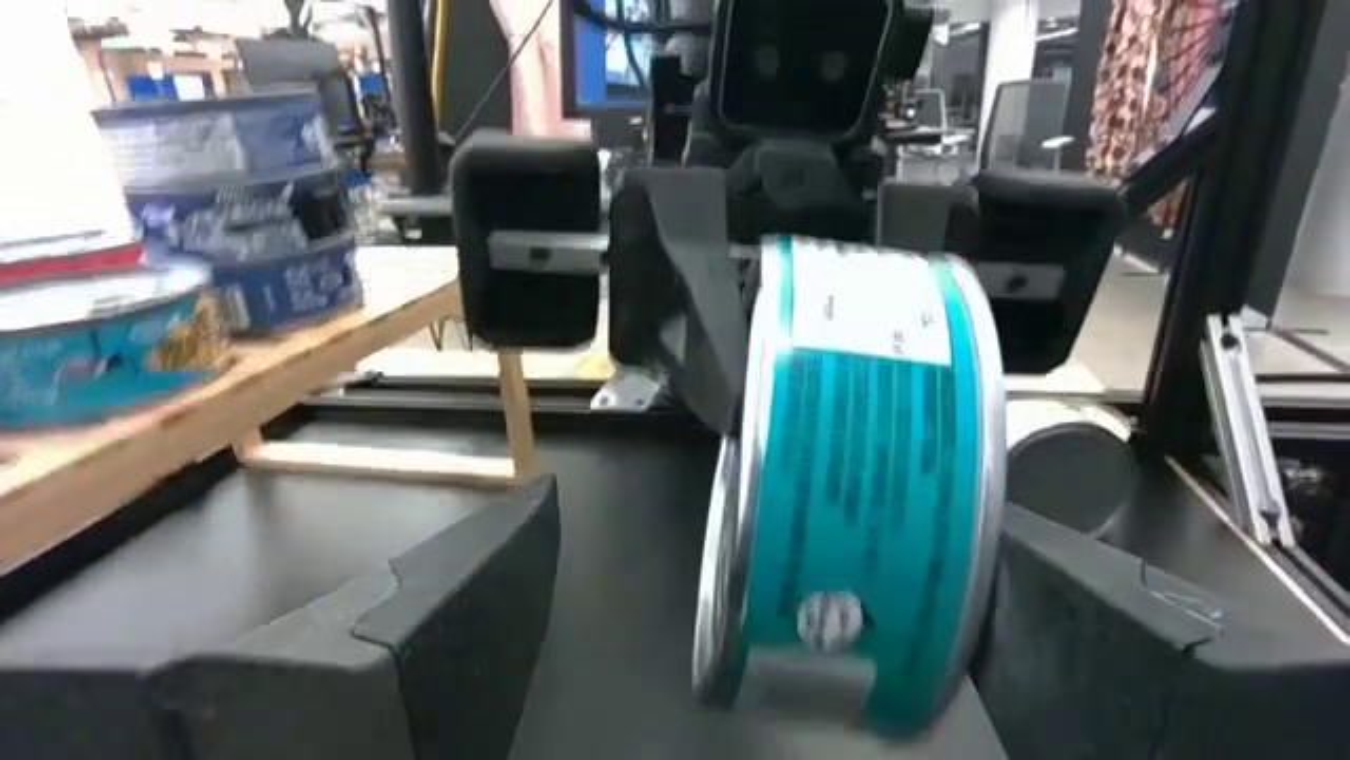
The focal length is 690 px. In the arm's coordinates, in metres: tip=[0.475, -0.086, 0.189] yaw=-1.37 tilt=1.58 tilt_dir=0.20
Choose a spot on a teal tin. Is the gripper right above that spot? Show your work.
Teal tin: at (855, 497)
Where the gripper would land: (744, 505)
Offset right in the picture: about 0.010 m
Offset up in the picture: about -0.026 m
Picture right, in the arm's axes = (cos(yaw), sin(yaw)) = (cos(-1.37), sin(-1.37)) = (0.199, -0.980)
Picture up, in the arm's axes = (-sin(yaw), cos(yaw)) = (0.980, 0.199)
Move = offset right * picture right + offset up * picture up = 0.010 * (0.199, -0.980) + (-0.026) * (0.980, 0.199) = (-0.023, -0.015) m
New position = tip + move = (0.475, -0.086) + (-0.023, -0.015) = (0.452, -0.101) m
Distance to move = sqrt((-0.023)^2 + (-0.015)^2) = 0.027 m
Lined up (within 0.02 m)? 0.027 >= 0.02, so no
